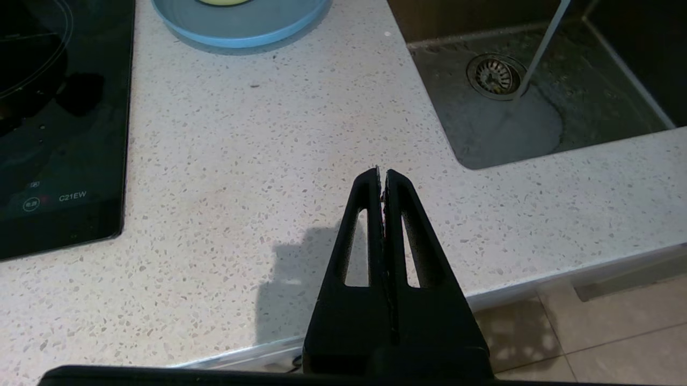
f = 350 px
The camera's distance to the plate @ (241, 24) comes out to 376 millimetres.
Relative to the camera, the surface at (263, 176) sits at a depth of 302 millimetres.
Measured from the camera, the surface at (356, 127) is 328 millimetres away.
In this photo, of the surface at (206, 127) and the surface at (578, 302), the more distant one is the surface at (578, 302).
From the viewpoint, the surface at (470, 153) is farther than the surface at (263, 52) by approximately 231 millimetres.
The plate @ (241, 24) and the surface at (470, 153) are 408 millimetres apart.
